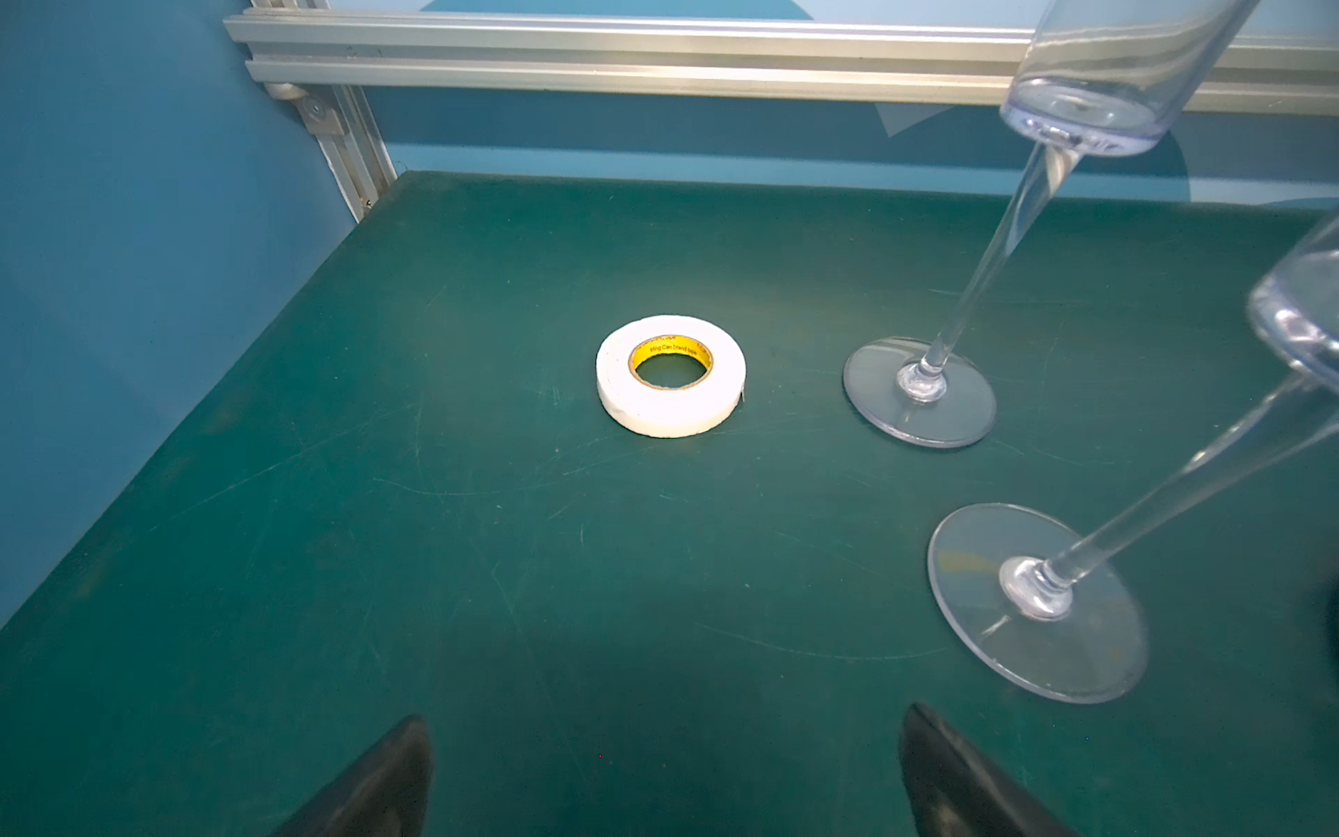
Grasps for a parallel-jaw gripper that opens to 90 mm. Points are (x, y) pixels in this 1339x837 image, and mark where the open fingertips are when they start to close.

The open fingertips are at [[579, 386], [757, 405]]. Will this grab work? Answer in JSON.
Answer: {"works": true}

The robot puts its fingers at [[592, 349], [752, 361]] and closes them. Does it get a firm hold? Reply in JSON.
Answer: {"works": true}

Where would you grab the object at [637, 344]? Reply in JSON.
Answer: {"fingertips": [[580, 377], [759, 382]]}

